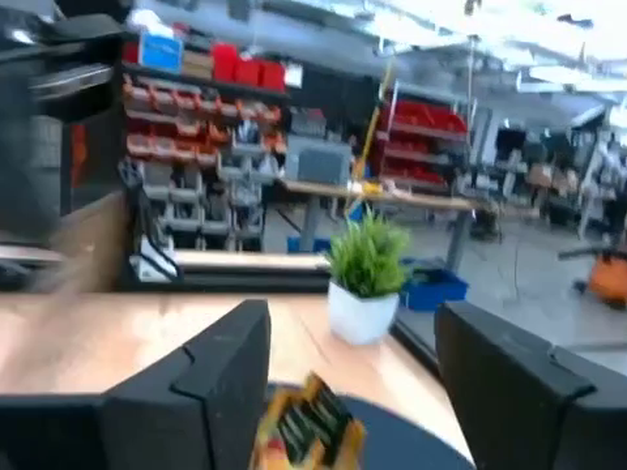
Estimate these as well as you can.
Which is more close to camera, the orange sachet near [303, 421] or the point at [618, 170]?
=> The orange sachet near [303, 421] is in front.
Which is more close to camera, the point at [186, 88] or the point at [544, 105]?
=> The point at [186, 88] is in front.
Which is more close to camera, the point at [609, 347] or the point at [555, 217]?
=> The point at [609, 347] is in front.
Which is more close to camera, the point at [348, 174] or the point at [226, 22]?
=> The point at [348, 174] is in front.
Tell me the distance between the orange sachet near [303, 421] and the point at [544, 105]. A rough figure will do.
=> ~511 cm
